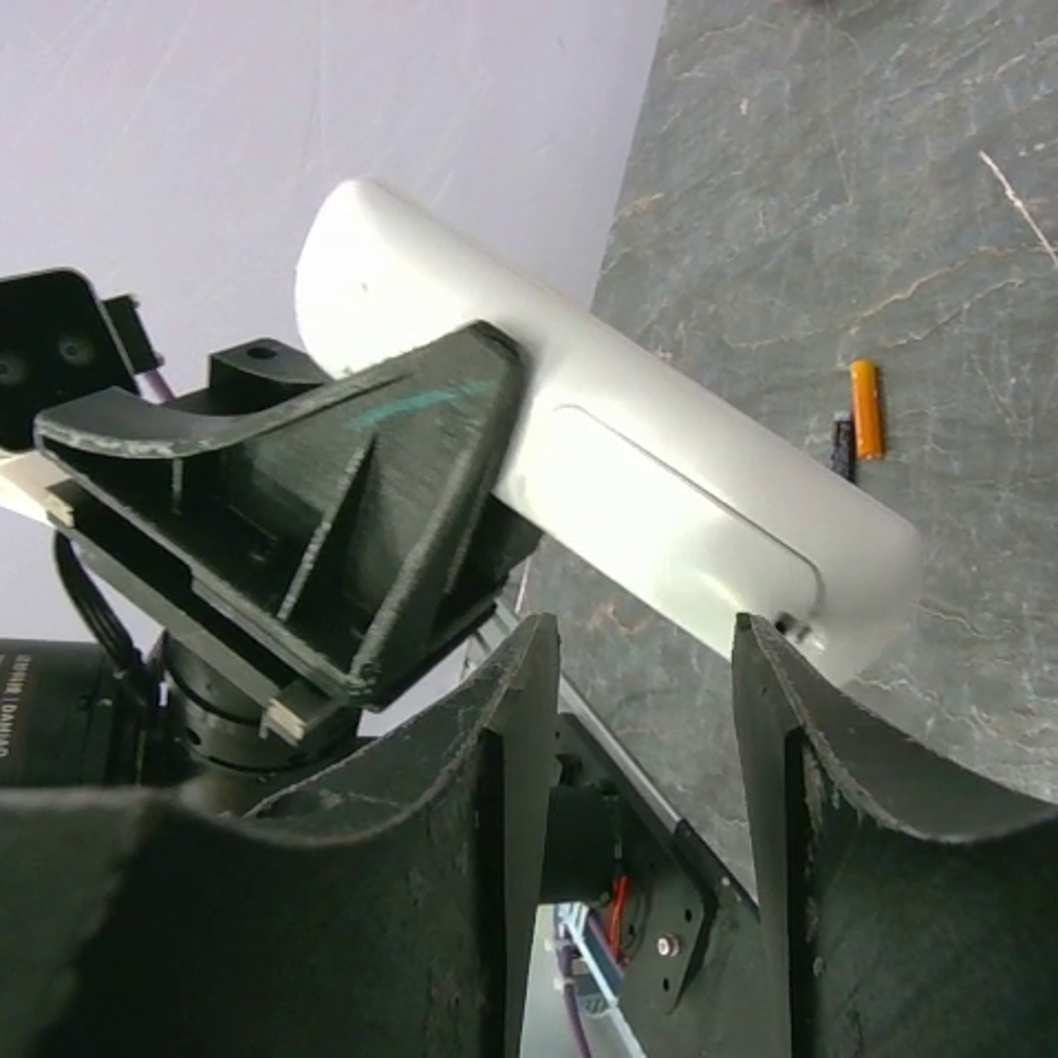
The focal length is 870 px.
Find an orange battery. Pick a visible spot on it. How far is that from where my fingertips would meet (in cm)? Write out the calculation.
Where the fingertips would meet: pixel (642, 636), depth ≈ 14.9 cm
Orange battery: pixel (862, 373), depth ≈ 36.8 cm
Forward = object depth - fingertip depth = 36.8 - 14.9 = 21.9 cm
Right of the fingertips ≈ 9.1 cm
Down from the fingertips ≈ -8.5 cm
Distance = √(forward² + right² + down²) = √(21.9² + 9.1² + (-8.5)²) = 25.2 cm
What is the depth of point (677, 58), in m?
0.581
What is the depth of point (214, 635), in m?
0.195
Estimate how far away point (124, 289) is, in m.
0.568
